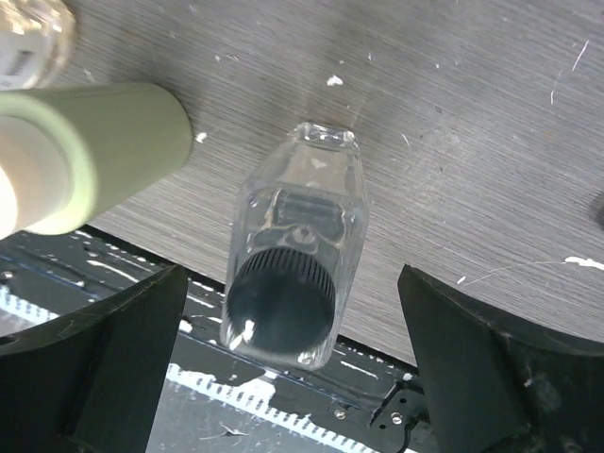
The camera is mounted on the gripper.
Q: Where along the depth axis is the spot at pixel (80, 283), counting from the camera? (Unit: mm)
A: Approximately 350 mm.
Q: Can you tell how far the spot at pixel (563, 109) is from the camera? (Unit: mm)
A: Approximately 242 mm.
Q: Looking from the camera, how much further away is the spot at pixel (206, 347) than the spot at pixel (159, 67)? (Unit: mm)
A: Approximately 96 mm.
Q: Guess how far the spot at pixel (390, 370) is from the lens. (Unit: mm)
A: Approximately 346 mm.
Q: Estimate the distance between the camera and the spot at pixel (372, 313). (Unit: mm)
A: Approximately 324 mm.
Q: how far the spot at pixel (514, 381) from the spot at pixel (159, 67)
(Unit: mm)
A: Approximately 281 mm.
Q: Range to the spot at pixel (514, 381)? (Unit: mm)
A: Approximately 71 mm.
